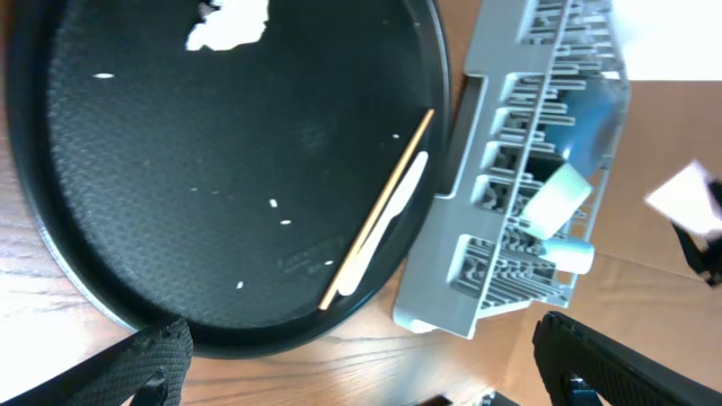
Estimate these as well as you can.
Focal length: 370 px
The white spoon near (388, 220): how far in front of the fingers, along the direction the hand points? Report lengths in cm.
27.3
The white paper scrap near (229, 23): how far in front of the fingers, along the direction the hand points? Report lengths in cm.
17.1
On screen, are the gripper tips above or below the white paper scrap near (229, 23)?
below
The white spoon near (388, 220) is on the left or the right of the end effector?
right
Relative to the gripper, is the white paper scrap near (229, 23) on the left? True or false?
true
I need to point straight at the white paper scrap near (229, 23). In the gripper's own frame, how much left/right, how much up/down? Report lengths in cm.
left 8.0; up 7.3
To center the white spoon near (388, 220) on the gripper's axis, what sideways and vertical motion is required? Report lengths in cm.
right 2.6; down 11.7
